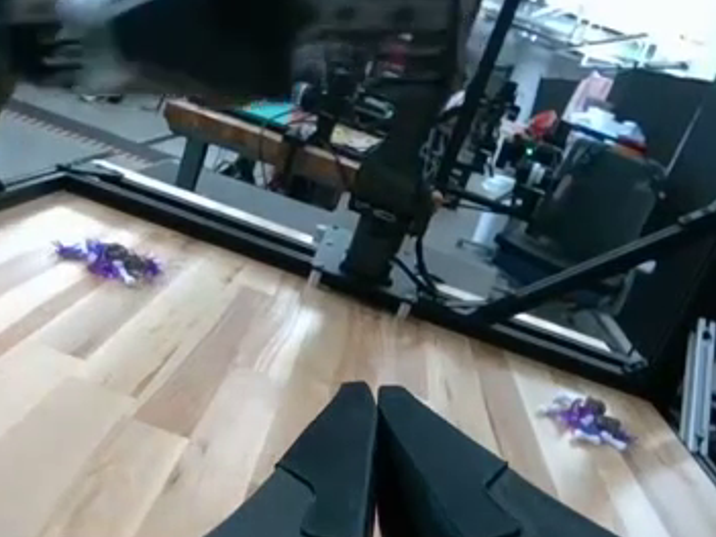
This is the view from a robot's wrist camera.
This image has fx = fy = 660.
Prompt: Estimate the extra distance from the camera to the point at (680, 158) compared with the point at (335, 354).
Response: 129.4 inches

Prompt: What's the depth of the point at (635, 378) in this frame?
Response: 30.4 inches

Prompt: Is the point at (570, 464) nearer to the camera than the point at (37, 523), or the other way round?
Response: The point at (37, 523)

